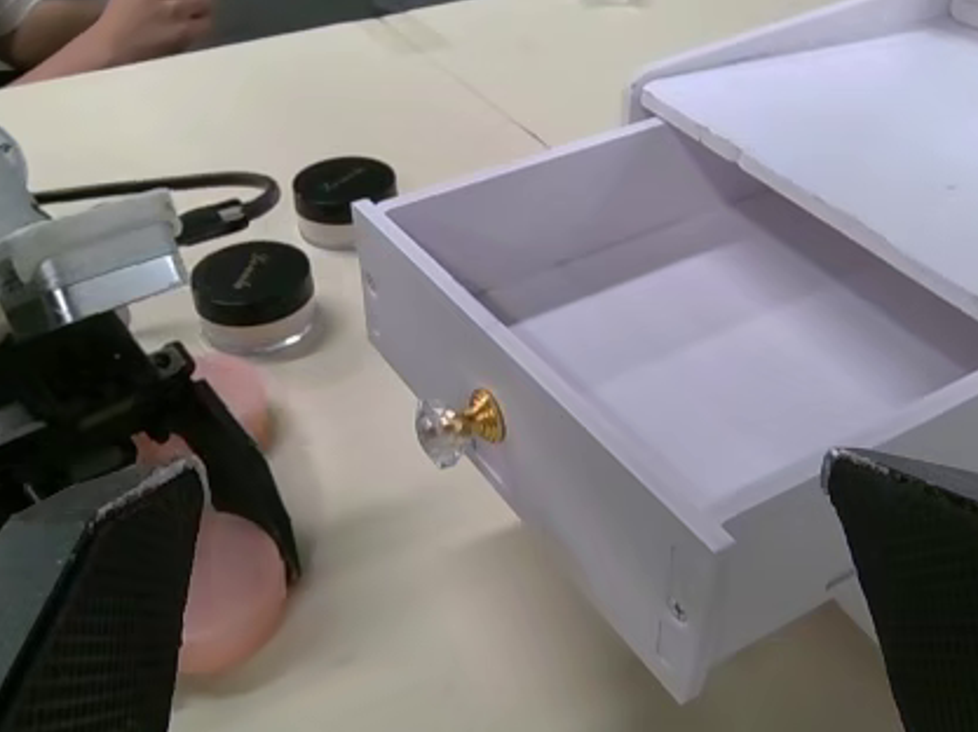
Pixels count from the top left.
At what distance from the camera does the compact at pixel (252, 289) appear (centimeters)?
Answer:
About 38.6 centimeters from the camera.
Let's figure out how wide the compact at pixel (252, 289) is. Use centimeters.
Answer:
Around 4.9 centimeters across.
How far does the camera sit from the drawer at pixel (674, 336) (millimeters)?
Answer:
Depth: 259 millimeters.
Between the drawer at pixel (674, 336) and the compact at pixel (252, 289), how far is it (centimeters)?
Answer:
approx 19.4 centimeters
